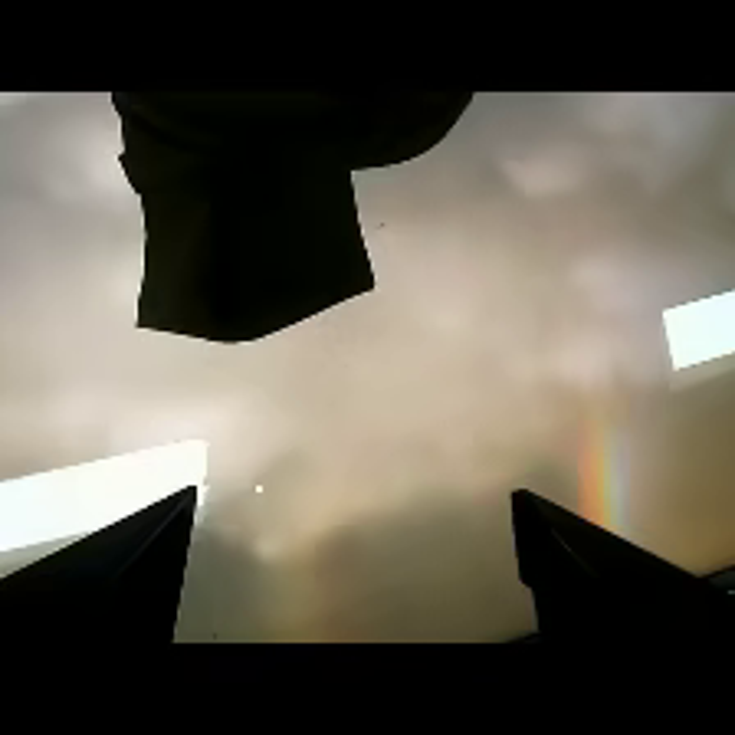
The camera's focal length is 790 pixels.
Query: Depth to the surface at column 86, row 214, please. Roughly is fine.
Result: 15 in
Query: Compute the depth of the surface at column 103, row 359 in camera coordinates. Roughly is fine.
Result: 15 in
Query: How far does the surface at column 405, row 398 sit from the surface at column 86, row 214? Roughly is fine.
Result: 7 in
